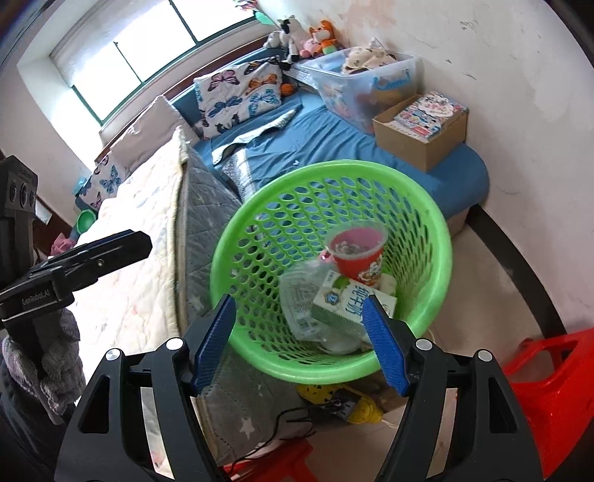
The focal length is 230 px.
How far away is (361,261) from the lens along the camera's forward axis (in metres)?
0.306

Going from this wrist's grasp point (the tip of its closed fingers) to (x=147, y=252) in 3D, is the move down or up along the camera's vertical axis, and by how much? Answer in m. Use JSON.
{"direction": "up", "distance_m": 0.028}

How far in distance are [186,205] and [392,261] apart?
0.361 meters

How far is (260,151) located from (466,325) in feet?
3.439

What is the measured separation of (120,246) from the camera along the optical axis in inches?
4.24

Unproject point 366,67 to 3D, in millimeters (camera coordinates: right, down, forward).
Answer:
(227, -575, 582)

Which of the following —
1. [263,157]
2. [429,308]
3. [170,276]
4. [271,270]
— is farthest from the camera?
[263,157]

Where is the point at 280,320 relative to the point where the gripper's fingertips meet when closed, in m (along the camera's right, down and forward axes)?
(-0.030, 0.089, 0.210)

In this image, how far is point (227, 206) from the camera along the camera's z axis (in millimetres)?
574

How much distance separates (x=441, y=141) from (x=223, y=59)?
1.736 meters

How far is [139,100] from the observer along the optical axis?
1.491 m

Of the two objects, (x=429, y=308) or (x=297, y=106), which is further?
(x=297, y=106)

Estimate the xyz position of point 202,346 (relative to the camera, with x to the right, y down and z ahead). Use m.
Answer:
(-0.037, 0.041, 0.075)

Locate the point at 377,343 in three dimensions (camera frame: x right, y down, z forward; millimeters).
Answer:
(35, 47, 92)

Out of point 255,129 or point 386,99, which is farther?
point 255,129

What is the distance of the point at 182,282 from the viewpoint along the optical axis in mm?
246

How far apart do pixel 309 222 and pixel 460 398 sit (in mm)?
332

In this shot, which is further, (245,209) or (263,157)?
(263,157)

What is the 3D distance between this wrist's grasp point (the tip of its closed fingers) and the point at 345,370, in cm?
8.4

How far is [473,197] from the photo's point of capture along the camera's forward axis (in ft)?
1.798

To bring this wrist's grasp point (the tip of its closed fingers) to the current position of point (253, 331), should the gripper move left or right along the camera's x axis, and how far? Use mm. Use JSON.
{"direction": "left", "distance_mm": 53}

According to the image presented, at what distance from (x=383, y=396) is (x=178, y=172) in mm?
576

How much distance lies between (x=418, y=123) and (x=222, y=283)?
0.683 metres

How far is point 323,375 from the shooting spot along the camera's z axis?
0.540 feet

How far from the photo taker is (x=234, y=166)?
37.37 inches

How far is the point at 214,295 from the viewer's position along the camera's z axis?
0.249m

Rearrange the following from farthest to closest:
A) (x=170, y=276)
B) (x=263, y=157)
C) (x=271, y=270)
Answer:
(x=263, y=157)
(x=271, y=270)
(x=170, y=276)
